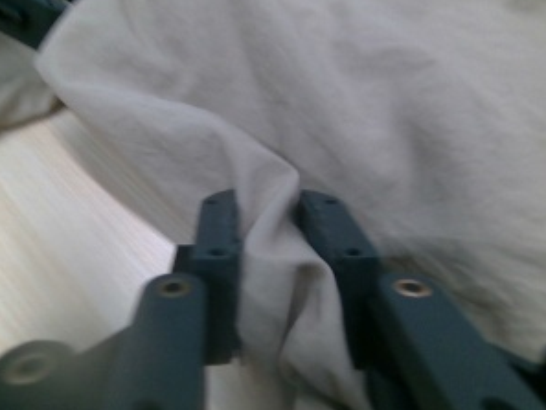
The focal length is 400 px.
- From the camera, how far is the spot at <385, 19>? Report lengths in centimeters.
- The depth is 16.6 centimeters.
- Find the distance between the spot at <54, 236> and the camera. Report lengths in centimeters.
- Looks like 13.9 centimeters.
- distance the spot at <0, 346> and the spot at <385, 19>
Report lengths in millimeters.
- Looks like 185 millimeters.
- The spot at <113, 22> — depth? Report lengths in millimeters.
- That's 141 millimeters.
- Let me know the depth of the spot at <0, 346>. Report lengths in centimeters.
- 11.9 centimeters, roughly.
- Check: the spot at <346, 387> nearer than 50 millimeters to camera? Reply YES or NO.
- NO.
